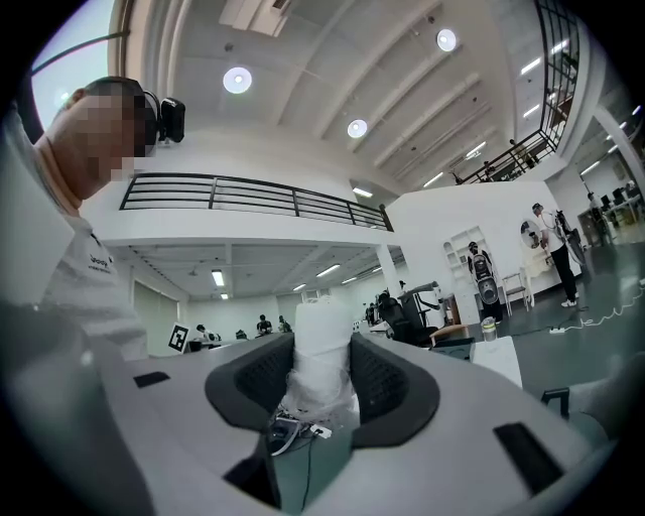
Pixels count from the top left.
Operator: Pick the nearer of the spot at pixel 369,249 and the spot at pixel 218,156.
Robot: The spot at pixel 218,156.
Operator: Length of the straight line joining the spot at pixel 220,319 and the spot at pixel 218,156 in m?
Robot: 5.73 m.
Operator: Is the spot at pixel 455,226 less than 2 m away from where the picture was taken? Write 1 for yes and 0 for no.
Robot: 0
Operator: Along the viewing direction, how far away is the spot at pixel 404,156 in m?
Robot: 5.29 m.
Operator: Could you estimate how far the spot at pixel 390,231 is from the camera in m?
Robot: 4.32 m.
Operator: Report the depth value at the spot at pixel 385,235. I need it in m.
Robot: 3.84 m.
